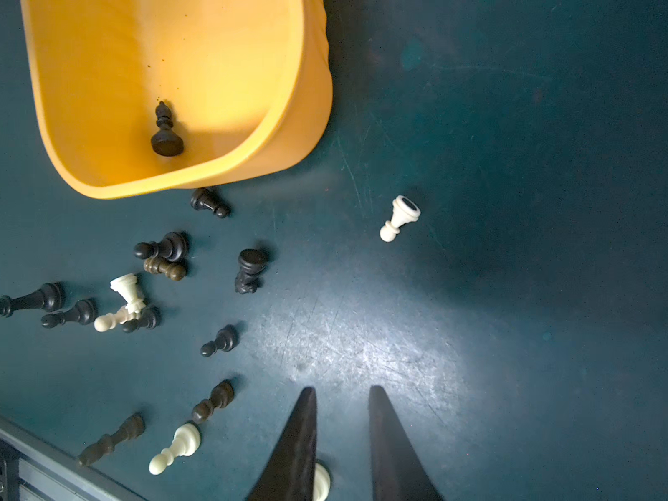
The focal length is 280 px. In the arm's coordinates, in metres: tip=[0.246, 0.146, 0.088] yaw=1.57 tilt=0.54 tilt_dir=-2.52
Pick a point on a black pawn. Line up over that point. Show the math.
Black pawn: at (165, 141)
Where the gripper would land: (378, 331)
Error right in the image ≈ -0.145 m
Error up in the image ≈ 0.115 m
Image right, in the arm's axes = (cos(yaw), sin(yaw)) = (cos(1.57), sin(1.57)) = (0.001, 1.000)
Image up, in the arm's axes = (-sin(yaw), cos(yaw)) = (-1.000, 0.001)
Move = error right × image right + error up × image up = -0.145 × (0.001, 1.000) + 0.115 × (-1.000, 0.001) = (-0.115, -0.145) m
Target = tip + move = (0.246, 0.146) + (-0.115, -0.145) = (0.131, 0.001) m
Distance to move = √((-0.115)² + (-0.145)²) = 0.185 m
Lined up before the move (within 0.02 m)? 0.185 ≥ 0.02, so no
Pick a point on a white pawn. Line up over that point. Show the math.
White pawn: at (405, 209)
Where the gripper would land: (378, 331)
Error right in the image ≈ 0.016 m
Error up in the image ≈ 0.068 m
Image right, in the arm's axes = (cos(yaw), sin(yaw)) = (cos(1.57), sin(1.57)) = (0.001, 1.000)
Image up, in the arm's axes = (-sin(yaw), cos(yaw)) = (-1.000, 0.001)
Move = error right × image right + error up × image up = 0.016 × (0.001, 1.000) + 0.068 × (-1.000, 0.001) = (-0.068, 0.016) m
Target = tip + move = (0.246, 0.146) + (-0.068, 0.016) = (0.178, 0.162) m
Distance to move = √((-0.068)² + 0.016²) = 0.070 m
Lined up before the move (within 0.02 m)? 0.070 ≥ 0.02, so no
